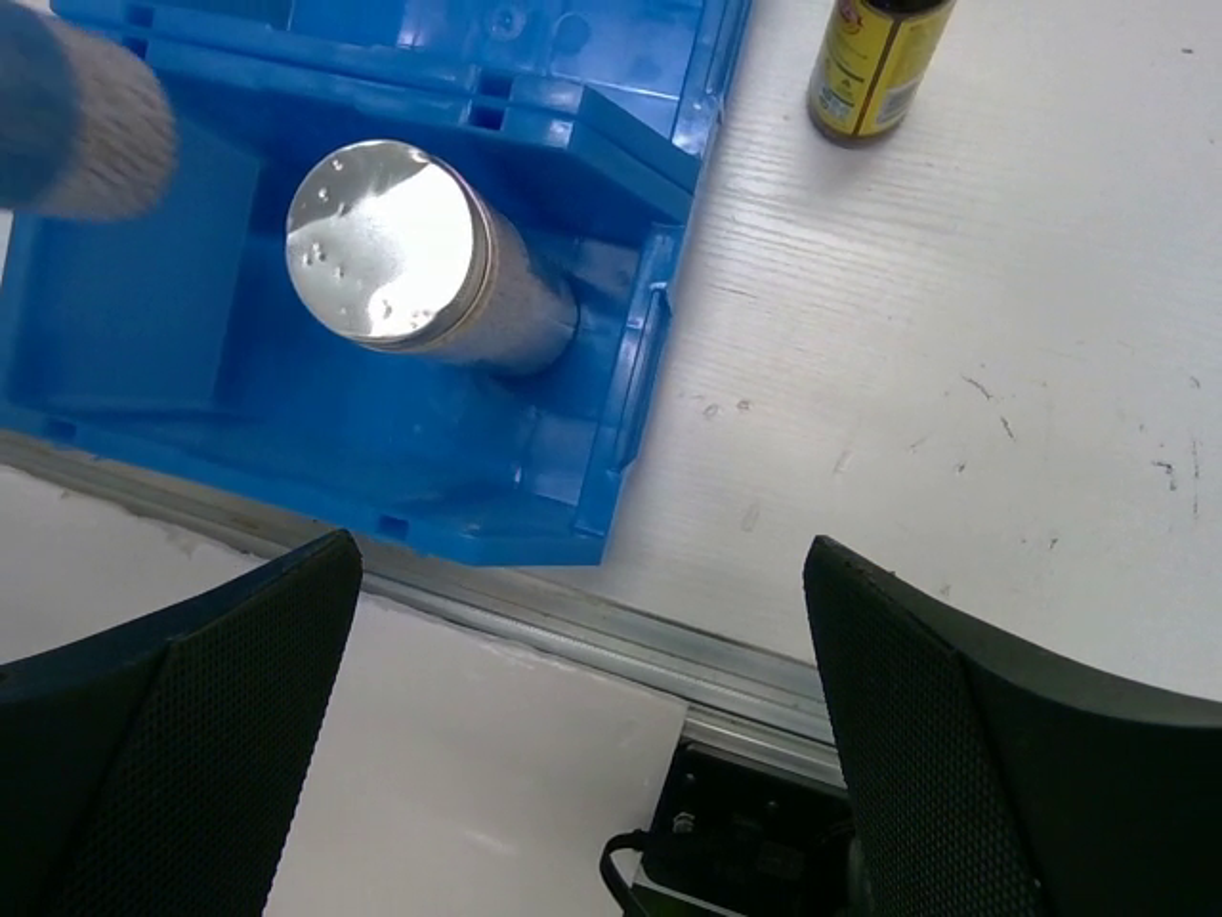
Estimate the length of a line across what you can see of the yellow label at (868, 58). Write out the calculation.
Physical size: about 3.8 cm
Endpoints: (823, 44), (922, 75)
Size in the image = sqrt((922 - 823)^2 + (75 - 44)^2) = 104 px
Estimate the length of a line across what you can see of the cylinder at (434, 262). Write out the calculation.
Physical size: about 5.5 cm
Endpoints: (358, 343), (489, 206)
Size in the image = sqrt((489 - 358)^2 + (343 - 206)^2) = 190 px
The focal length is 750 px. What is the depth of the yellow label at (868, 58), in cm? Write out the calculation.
Distance from the camera = focal length * physical size / size in the image = 750 * 3.8 / 104 = 27.4 cm
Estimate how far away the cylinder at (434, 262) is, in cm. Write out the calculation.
Distance from the camera = focal length * physical size / size in the image = 750 * 5.5 / 190 = 21.7 cm
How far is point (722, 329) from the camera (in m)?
0.347
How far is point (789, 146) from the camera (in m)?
0.338
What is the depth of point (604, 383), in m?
0.355
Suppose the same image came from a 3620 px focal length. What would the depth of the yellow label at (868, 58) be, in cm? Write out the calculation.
Distance from the camera = focal length * physical size / size in the image = 3620 * 3.8 / 104 = 132.3 cm
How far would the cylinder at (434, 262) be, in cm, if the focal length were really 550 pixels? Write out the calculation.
Distance from the camera = focal length * physical size / size in the image = 550 * 5.5 / 190 = 15.9 cm
